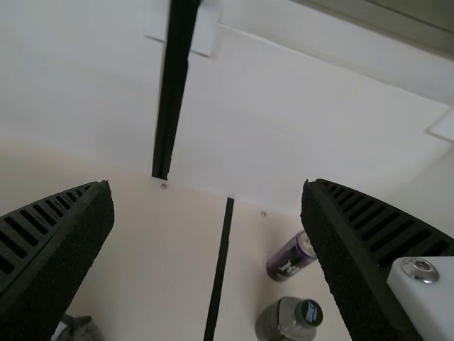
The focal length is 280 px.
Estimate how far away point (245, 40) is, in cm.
40.3
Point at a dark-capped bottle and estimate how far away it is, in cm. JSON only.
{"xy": [288, 320], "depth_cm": 43.9}
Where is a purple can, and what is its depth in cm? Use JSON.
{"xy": [289, 257], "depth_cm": 52.8}
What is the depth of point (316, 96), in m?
0.45
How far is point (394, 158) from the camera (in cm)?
53.3
